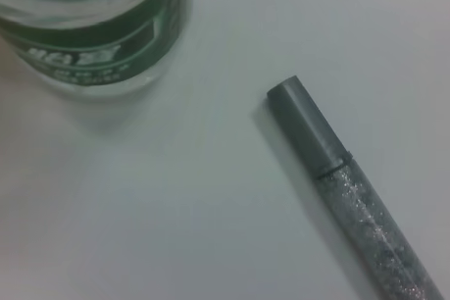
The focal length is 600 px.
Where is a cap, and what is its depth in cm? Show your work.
Position in the image: (297, 114)
Endpoints: (277, 87), (334, 170)
Apparent size = √((334 − 277)² + (170 − 87)²) = 101 px
Physical size ≈ 3.2 cm
Distance from the camera = focal length × physical size / apparent size = 600 × 3.2 / 101 = 19.0 cm
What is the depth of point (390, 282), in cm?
18.8
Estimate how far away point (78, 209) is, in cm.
19.9
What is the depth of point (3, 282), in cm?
19.5
